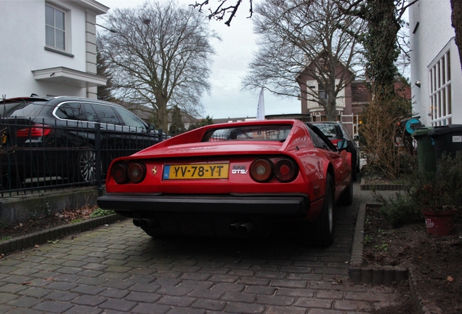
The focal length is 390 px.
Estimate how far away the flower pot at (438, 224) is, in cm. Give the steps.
Opposite edges: (423, 212), (454, 212)
Real span ~ 29.4 cm
Span in the image = 454 - 423 = 31 px
Distance = focal length * real span / span in the image = 390 * 29.4 / 31 = 369.9 cm
